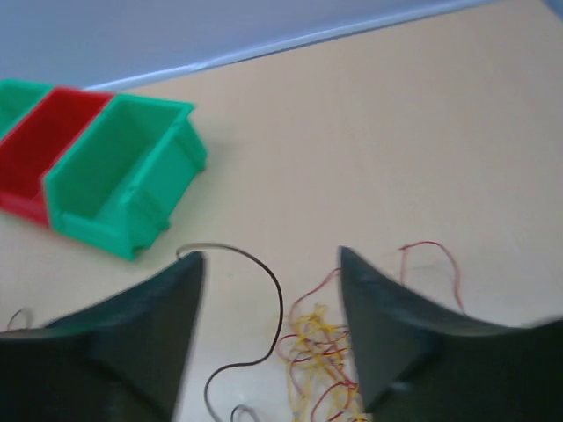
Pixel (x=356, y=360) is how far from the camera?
about 12.0 cm

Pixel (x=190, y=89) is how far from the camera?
about 54.6 cm

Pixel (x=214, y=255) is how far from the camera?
about 37.4 cm

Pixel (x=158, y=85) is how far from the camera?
about 56.8 cm

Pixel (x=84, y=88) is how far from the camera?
about 62.4 cm

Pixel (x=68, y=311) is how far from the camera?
about 37.5 cm

